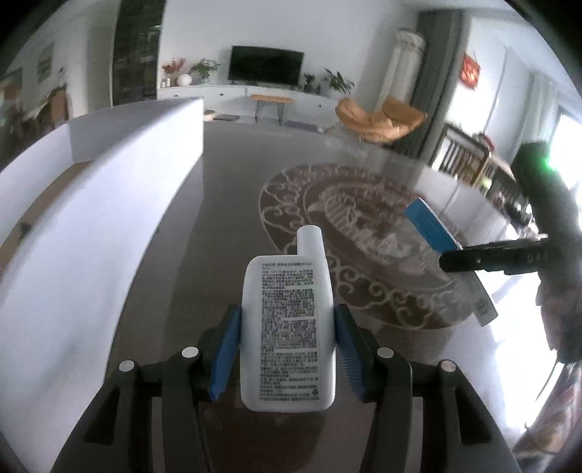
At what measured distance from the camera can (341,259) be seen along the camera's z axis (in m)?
0.224

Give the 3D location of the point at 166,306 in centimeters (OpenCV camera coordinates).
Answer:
(-9.4, 4.5, 15.7)

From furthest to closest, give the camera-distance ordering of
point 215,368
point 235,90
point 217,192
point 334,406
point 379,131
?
point 235,90, point 379,131, point 217,192, point 334,406, point 215,368

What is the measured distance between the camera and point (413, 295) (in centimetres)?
20.5

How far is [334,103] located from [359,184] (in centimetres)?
254.1

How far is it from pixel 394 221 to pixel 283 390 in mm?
279

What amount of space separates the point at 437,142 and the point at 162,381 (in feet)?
10.552

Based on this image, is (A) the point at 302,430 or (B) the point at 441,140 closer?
(A) the point at 302,430

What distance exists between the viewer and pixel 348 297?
0.193 meters

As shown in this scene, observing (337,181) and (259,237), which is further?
(337,181)

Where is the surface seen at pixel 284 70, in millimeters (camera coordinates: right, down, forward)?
(0, -2109, 2006)

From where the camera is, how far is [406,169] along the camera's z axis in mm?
488

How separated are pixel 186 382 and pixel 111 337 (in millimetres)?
122

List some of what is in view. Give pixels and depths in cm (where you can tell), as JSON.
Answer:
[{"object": "box", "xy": [433, 227]}, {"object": "white flat bottle", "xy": [287, 328], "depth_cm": 10.9}, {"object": "long white panel", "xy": [91, 218]}]

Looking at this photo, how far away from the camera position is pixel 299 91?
2207 millimetres

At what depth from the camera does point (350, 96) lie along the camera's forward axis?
2303 millimetres

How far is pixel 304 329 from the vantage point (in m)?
0.109

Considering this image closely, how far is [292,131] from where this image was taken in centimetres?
50.7
